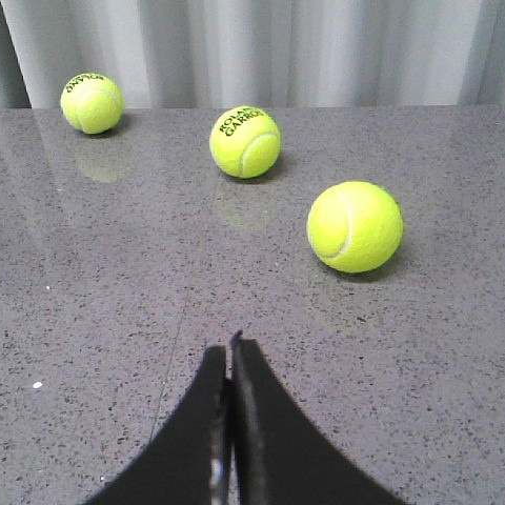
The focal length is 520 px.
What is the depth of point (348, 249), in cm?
35.5
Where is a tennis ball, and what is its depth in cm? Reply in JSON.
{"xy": [356, 223], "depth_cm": 34.9}
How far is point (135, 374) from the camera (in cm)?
32.3
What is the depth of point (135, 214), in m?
0.47
